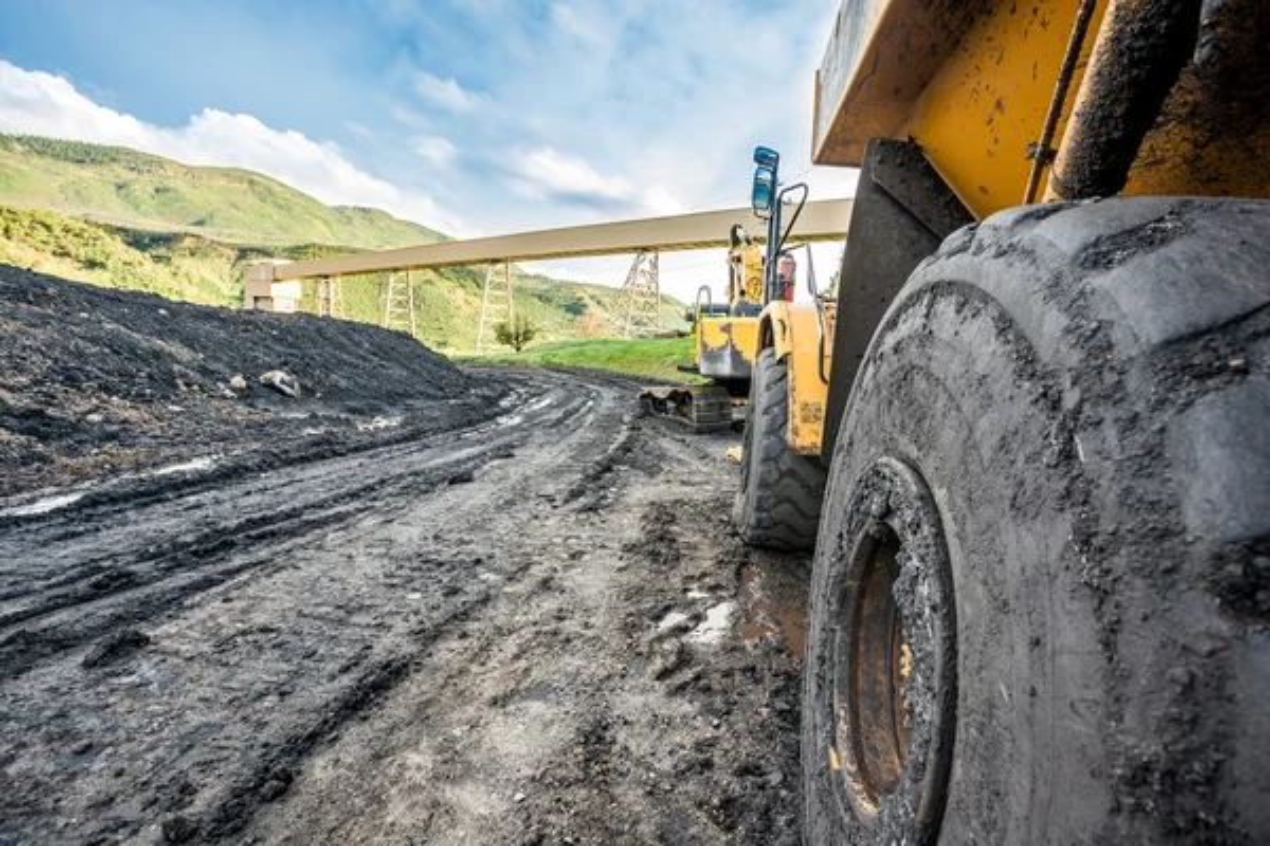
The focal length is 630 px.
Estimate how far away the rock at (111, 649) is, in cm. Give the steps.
Edges: (81, 665), (147, 634)
True size ~ 27.6 cm
Apparent size = sqrt((147 - 81)**2 + (665 - 634)**2) = 73 px
Distance from the camera = focal length * true size / apparent size = 630 * 27.6 / 73 = 238.2 cm
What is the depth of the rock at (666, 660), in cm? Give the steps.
Edges: (649, 671), (685, 646)
True size ~ 16.9 cm
Apparent size = sqrt((685 - 649)**2 + (671 - 646)**2) = 44 px
Distance from the camera = focal length * true size / apparent size = 630 * 16.9 / 44 = 242.0 cm
